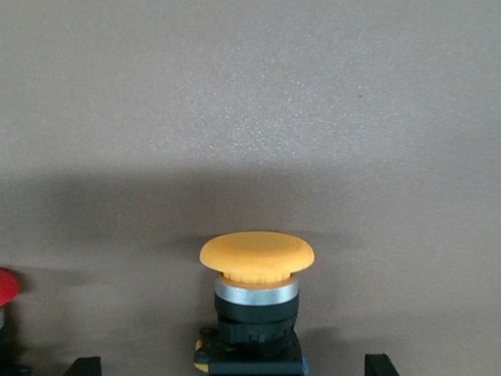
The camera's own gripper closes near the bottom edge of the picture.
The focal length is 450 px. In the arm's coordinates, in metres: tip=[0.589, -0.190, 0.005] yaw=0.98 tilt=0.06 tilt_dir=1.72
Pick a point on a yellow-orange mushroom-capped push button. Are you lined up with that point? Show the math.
Yellow-orange mushroom-capped push button: at (254, 259)
Where the gripper would land: (233, 364)
Gap right in the image ≈ 0.008 m
Gap up in the image ≈ 0.040 m
Image right, in the arm's axes = (cos(yaw), sin(yaw)) = (cos(0.98), sin(0.98)) = (0.557, 0.830)
Image up, in the arm's axes = (-sin(yaw), cos(yaw)) = (-0.830, 0.557)
Move = gap right · image right + gap up · image up = 0.008 · (0.557, 0.830) + 0.040 · (-0.830, 0.557) = (-0.029, 0.029) m
Goal = tip + move = (0.589, -0.190) + (-0.029, 0.029) = (0.560, -0.161) m
Length of the move = √((-0.029)² + 0.029²) = 0.041 m
Lined up (within 0.02 m)? 0.041 ≥ 0.02, so no
